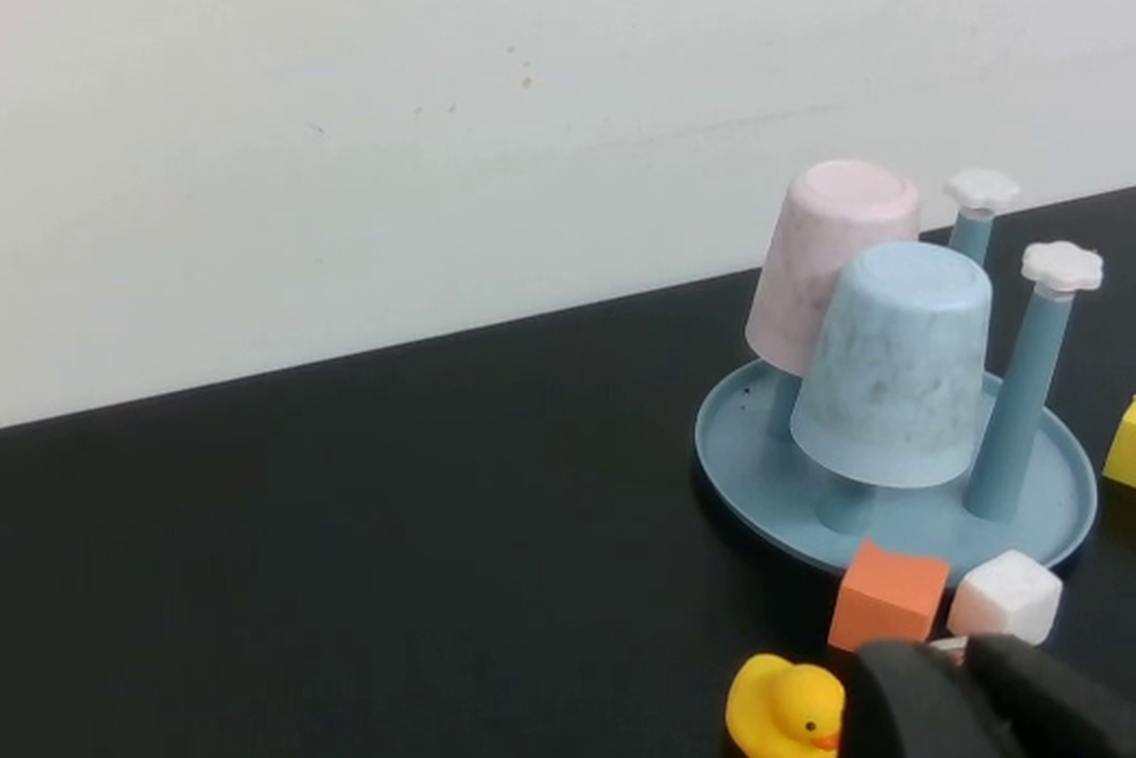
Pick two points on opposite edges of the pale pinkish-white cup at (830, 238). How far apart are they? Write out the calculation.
Physical size ≈ 9.9 cm
Endpoints: (748, 339), (888, 169)
Size in pixels = √((888 − 748)² + (339 − 169)²) = 220 px
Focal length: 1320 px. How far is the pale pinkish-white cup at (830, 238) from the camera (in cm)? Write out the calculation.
Distance = focal length × physical size ÷ size in pixels = 1320 × 9.9 ÷ 220 = 59.4 cm
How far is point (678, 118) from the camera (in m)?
0.755
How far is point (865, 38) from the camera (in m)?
0.783
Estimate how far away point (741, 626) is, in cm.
56.4
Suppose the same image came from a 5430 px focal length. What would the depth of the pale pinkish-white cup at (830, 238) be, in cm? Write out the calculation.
Distance = focal length × physical size ÷ size in pixels = 5430 × 9.9 ÷ 220 = 244.3 cm
